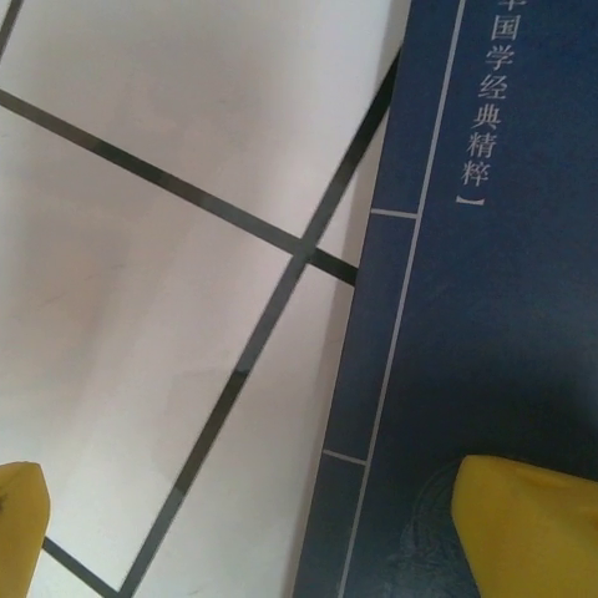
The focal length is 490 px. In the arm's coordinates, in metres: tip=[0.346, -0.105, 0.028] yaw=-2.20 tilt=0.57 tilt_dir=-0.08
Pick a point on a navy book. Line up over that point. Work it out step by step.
Navy book: pixel (493, 333)
Spot straight below the gripper: (279, 455)
Gap right in the picture: about 0.044 m
Gap up in the picture: about 0.027 m
Picture right, in the arm's axes = (cos(yaw), sin(yaw)) = (cos(-2.20), sin(-2.20)) = (-0.589, -0.808)
Picture up, in the arm's axes = (-sin(yaw), cos(yaw)) = (0.808, -0.589)
Move = gap right * picture right + gap up * picture up = 0.044 * (-0.589, -0.808) + 0.027 * (0.808, -0.589) = (-0.004, -0.051) m
Target = tip + move = (0.346, -0.105) + (-0.004, -0.051) = (0.342, -0.156) m
Length of the move = sqrt((-0.004)^2 + (-0.051)^2) = 0.051 m
Lined up already (within 0.02 m)? 0.051 >= 0.02, so no
